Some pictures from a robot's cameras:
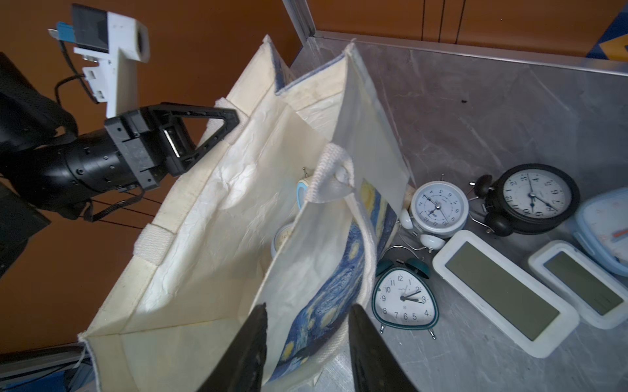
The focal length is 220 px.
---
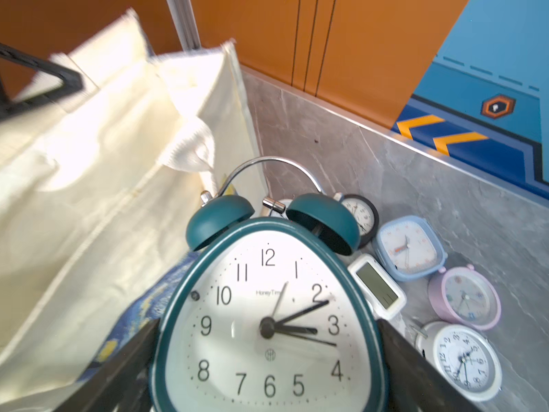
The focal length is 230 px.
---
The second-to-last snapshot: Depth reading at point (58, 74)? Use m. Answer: 0.360
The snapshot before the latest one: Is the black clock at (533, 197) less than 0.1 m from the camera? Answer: nope
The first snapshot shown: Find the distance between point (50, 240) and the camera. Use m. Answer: 0.427
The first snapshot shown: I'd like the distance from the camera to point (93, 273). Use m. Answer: 0.506
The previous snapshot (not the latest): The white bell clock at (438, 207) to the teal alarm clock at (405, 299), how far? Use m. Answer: 0.136
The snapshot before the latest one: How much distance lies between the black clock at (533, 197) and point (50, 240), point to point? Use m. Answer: 0.824
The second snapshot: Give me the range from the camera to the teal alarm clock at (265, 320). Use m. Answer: 0.098
